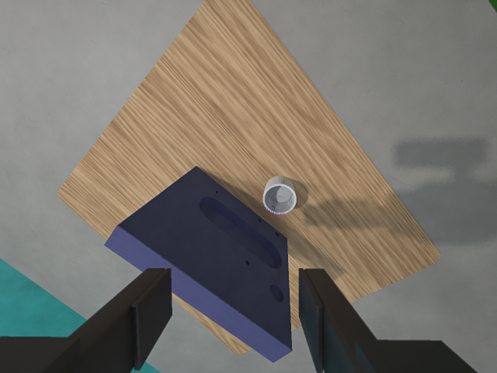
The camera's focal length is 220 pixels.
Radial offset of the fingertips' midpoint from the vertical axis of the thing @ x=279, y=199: 2.6 centimetres
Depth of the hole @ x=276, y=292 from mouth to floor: 0.4 centimetres
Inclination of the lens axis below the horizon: 68°
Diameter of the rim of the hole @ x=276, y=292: 1.7 centimetres
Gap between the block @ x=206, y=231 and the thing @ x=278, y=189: 2.8 centimetres
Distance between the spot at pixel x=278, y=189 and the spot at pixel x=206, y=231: 10.7 centimetres
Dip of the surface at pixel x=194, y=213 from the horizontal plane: 90°
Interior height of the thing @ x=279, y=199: 2.6 centimetres
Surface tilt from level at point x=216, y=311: 0°
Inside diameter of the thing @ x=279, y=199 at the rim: 3.3 centimetres
